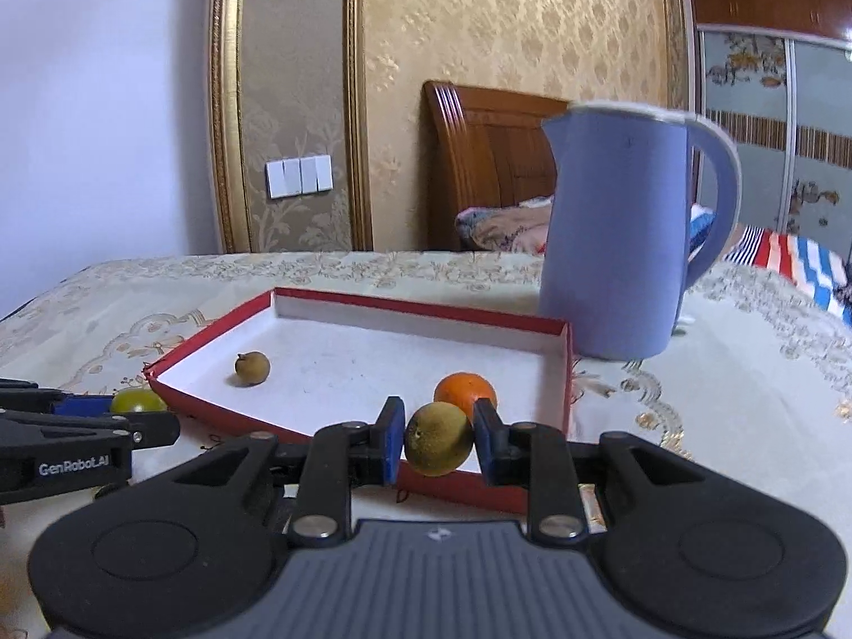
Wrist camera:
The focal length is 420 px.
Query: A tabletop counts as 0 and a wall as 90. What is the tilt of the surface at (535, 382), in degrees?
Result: 4
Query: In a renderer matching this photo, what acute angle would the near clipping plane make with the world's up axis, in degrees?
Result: 26
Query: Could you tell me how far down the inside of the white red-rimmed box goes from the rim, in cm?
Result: 3.2
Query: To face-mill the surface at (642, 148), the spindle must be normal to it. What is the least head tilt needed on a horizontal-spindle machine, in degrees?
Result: 4
